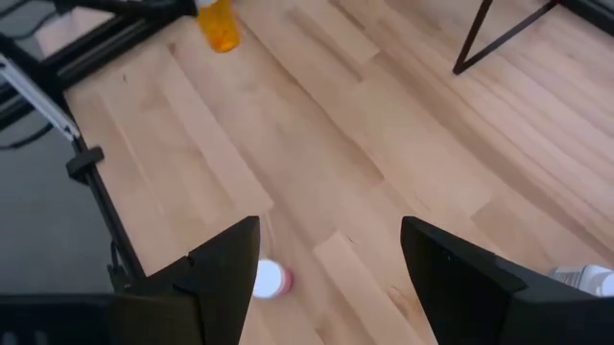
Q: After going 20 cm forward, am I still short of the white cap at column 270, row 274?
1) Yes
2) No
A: 2)
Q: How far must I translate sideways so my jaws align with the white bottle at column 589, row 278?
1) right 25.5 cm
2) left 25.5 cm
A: 1)
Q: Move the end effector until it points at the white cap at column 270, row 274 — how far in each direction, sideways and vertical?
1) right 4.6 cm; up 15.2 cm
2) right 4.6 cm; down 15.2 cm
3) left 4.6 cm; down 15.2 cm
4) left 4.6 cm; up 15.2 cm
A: 3)
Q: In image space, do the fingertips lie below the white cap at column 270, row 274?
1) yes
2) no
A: 2)
